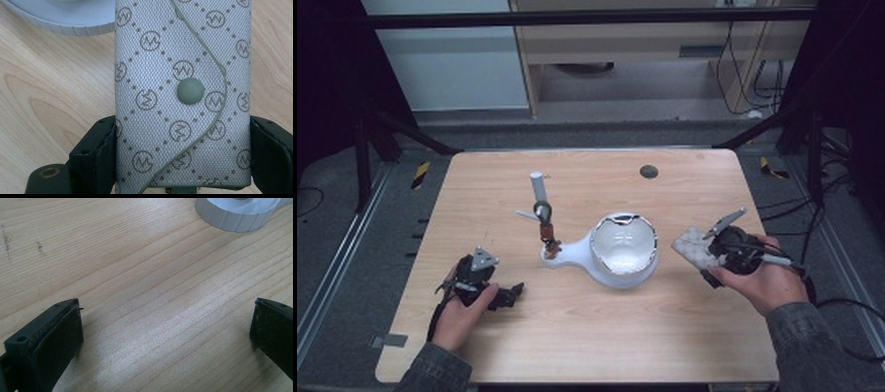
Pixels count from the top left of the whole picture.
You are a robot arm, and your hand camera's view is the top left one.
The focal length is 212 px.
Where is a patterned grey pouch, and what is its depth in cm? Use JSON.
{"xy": [182, 97], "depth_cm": 8.3}
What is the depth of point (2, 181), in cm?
16.9
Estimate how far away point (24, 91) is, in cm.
17.9
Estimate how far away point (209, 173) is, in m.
0.086
